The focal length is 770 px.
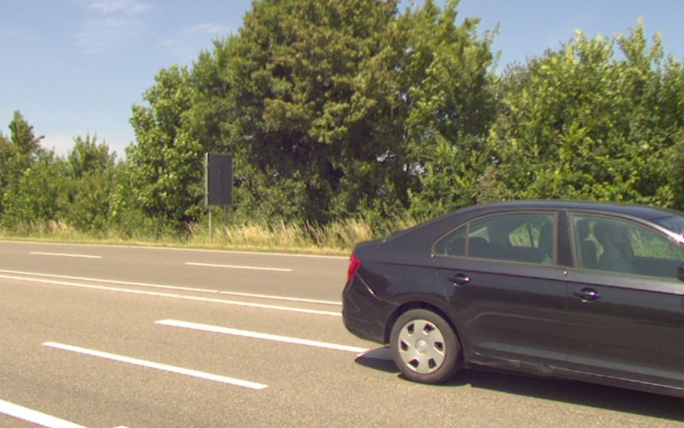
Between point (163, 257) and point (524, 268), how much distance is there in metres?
15.5

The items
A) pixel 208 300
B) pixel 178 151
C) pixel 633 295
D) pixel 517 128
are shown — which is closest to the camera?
pixel 633 295

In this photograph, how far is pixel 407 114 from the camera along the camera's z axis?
2429 centimetres

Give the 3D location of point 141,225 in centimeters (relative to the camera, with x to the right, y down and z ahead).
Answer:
(-798, 47, 2976)

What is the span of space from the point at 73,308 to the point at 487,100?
17.5 metres

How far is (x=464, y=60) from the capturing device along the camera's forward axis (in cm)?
2277

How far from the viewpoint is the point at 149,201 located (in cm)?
2880

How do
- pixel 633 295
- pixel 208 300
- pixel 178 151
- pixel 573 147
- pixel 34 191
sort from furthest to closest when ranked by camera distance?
pixel 34 191 → pixel 178 151 → pixel 573 147 → pixel 208 300 → pixel 633 295

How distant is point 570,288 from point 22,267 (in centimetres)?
1434

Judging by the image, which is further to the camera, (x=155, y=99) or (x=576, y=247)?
(x=155, y=99)

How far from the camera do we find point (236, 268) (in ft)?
55.1

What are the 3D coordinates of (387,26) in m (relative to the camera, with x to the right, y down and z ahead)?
(1.38, -5.76, 24.37)

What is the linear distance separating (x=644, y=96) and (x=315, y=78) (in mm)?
9196

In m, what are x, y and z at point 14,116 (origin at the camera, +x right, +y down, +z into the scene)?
(-17.73, -5.14, 39.61)

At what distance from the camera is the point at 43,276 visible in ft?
48.6

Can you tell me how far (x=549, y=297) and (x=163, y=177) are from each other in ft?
79.7

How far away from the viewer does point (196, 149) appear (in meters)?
29.9

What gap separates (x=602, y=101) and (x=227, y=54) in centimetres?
1373

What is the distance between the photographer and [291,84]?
2591 centimetres

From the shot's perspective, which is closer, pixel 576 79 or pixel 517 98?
pixel 576 79

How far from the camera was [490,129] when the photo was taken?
23258 mm

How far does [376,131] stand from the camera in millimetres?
23499

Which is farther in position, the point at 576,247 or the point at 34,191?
the point at 34,191
